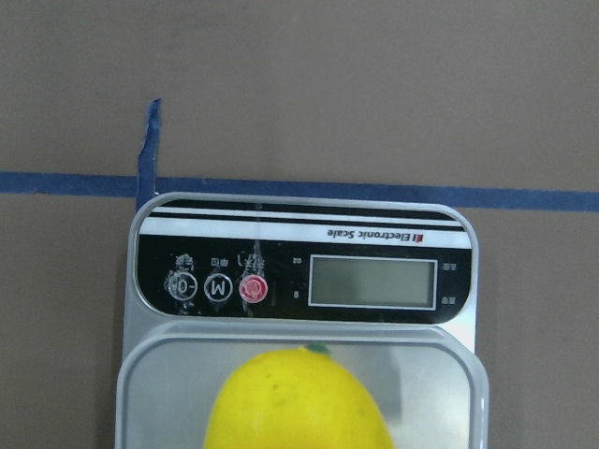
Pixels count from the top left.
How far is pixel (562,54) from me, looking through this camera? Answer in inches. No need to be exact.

8

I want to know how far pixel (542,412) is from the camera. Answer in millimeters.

205

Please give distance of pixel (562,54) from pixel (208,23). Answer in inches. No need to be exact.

7

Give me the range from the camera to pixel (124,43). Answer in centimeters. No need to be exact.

20

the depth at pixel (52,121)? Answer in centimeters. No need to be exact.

20

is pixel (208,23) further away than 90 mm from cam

Yes

